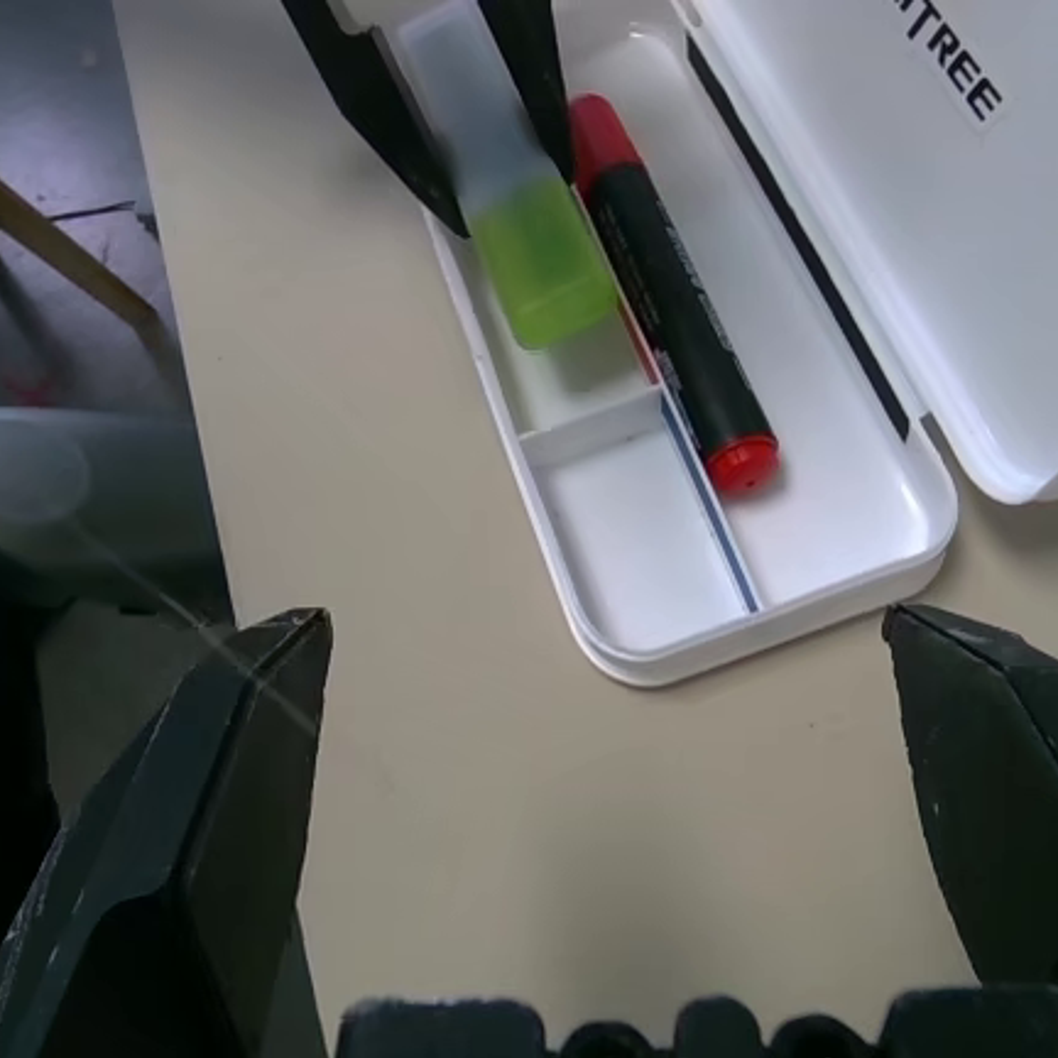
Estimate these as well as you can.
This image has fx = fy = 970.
Ignore everything else; how wide is the red-and-black marker @ [657, 275] (centimeters)? Answer in a sentence. Answer: Edge to edge, the red-and-black marker @ [657, 275] spans 1.7 cm.
Which of these is closer to the viewer: the case @ [995, 219] or the red-and-black marker @ [657, 275]? Answer in a sentence. Answer: Of the case @ [995, 219] and the red-and-black marker @ [657, 275], the camera is closer to the case.
